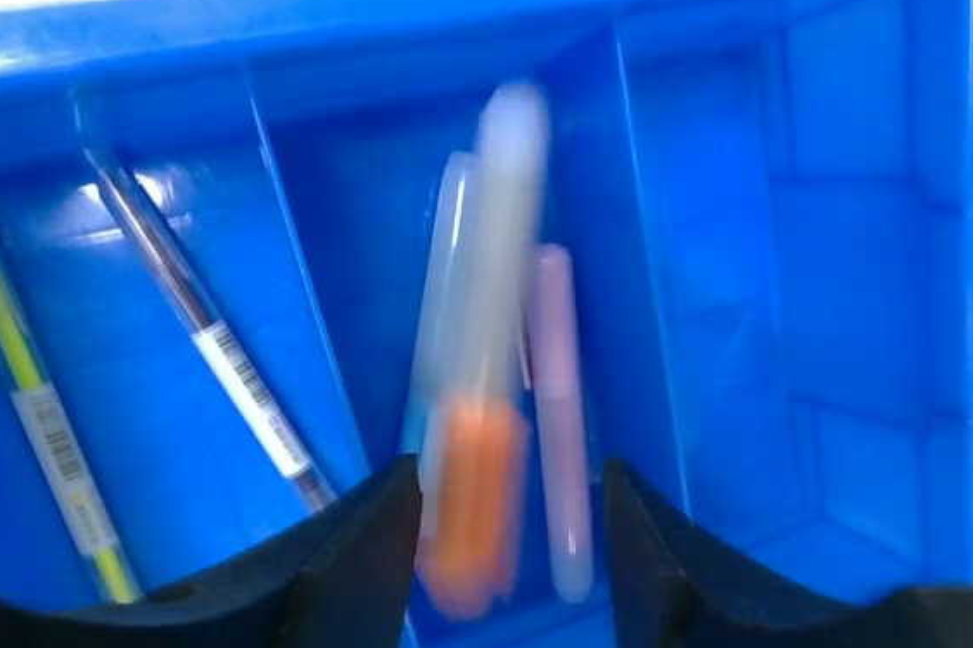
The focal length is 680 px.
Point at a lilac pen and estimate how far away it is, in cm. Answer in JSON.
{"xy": [559, 424], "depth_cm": 21.3}
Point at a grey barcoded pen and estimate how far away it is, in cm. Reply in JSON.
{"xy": [228, 363], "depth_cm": 19.0}
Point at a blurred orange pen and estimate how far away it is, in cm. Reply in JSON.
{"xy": [470, 510], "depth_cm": 18.1}
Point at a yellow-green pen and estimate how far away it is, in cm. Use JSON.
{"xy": [45, 441], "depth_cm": 17.9}
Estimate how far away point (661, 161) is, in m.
0.227
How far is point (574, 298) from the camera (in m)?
0.216
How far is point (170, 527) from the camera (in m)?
0.200
